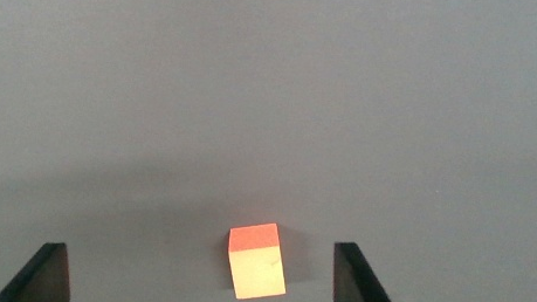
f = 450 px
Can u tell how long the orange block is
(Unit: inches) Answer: 3.3 inches
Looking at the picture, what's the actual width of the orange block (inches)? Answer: 2.3 inches
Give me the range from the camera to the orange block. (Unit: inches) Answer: 21.0 inches
